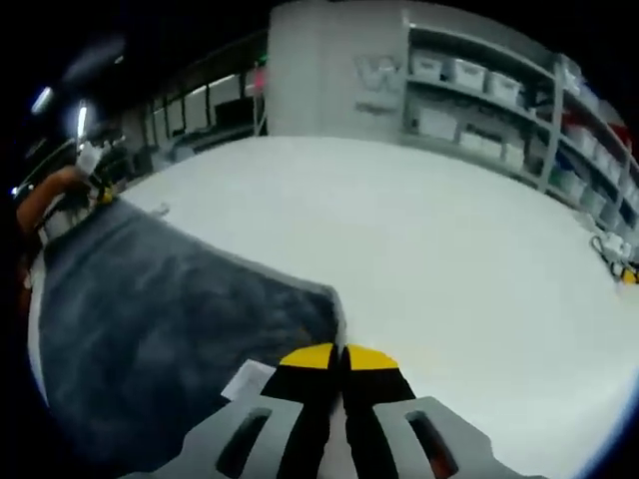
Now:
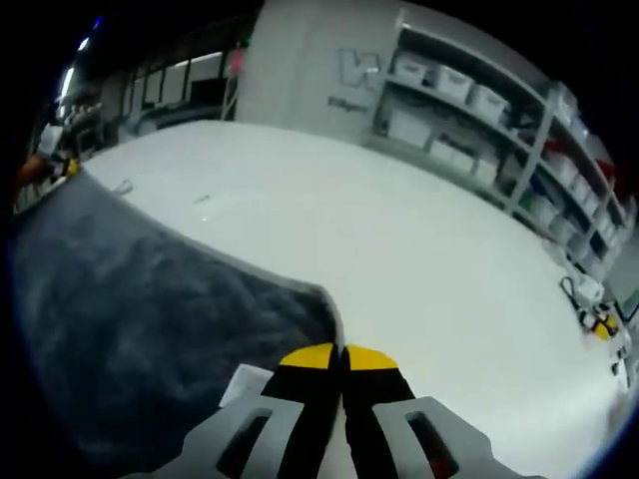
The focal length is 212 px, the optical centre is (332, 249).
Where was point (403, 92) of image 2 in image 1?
[425, 89]
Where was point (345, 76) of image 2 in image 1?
[367, 81]
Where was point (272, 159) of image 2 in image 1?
[352, 162]
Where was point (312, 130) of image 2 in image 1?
[345, 137]
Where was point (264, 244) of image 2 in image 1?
[395, 216]
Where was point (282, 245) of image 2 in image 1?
[407, 216]
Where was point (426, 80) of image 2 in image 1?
[443, 74]
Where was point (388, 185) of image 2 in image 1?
[446, 176]
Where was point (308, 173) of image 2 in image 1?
[387, 171]
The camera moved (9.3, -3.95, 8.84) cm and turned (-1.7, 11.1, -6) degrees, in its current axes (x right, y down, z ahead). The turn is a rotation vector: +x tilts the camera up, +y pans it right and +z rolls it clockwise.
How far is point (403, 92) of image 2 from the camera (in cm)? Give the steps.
Same point in image 1: (425, 89)
Lens distortion: too large to triangulate
Depth ≈ 165.1 cm
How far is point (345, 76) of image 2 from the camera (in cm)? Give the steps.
Same point in image 1: (367, 81)
Lens distortion: too large to triangulate
Depth ≈ 170.0 cm
